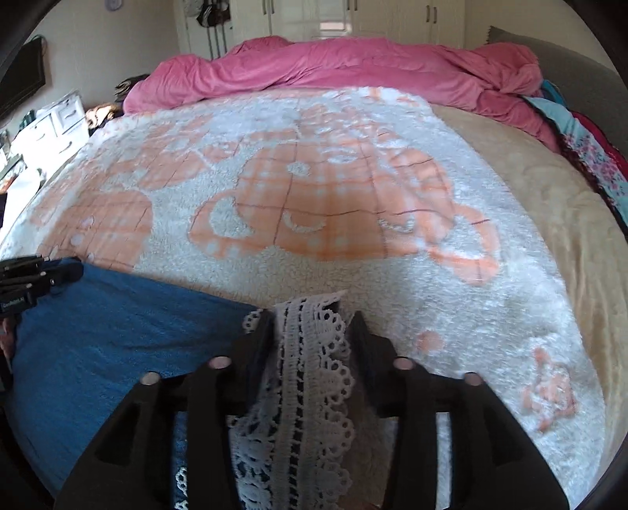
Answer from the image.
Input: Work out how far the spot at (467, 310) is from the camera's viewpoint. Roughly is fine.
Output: 12 cm
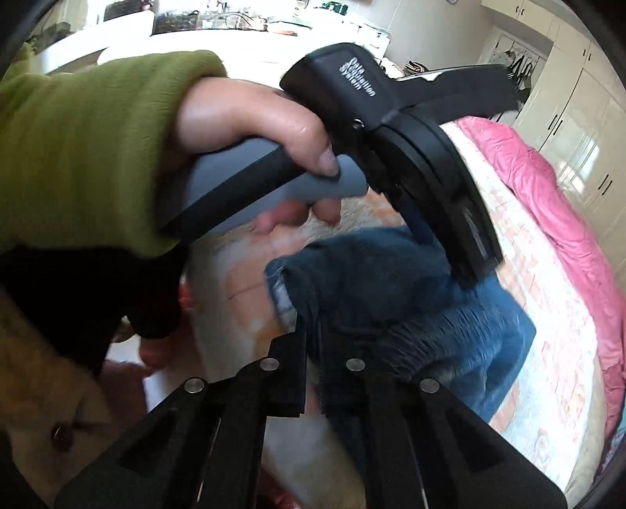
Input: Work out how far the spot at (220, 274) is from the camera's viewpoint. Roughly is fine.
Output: 18 cm
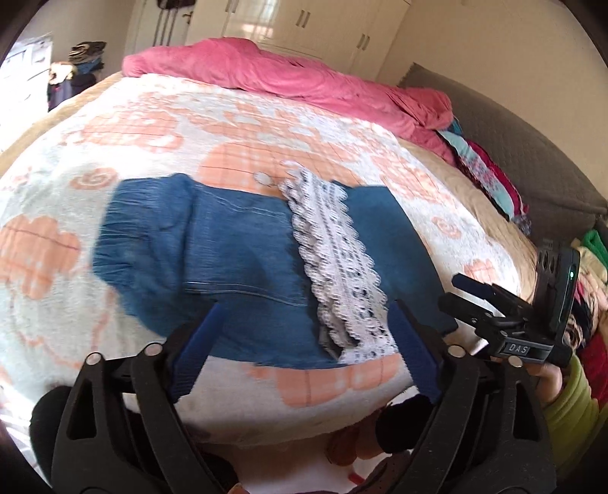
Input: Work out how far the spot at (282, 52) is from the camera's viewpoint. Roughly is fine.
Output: 196 cm
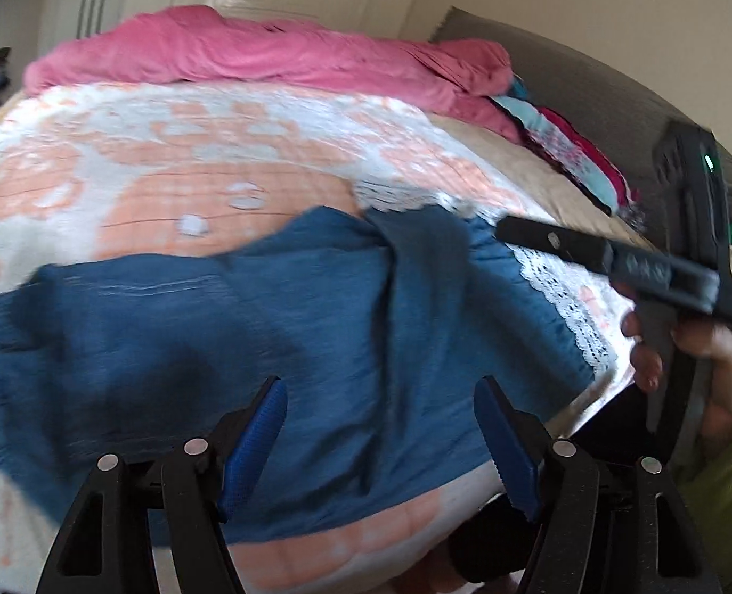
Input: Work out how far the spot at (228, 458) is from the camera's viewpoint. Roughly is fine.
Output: 7 cm
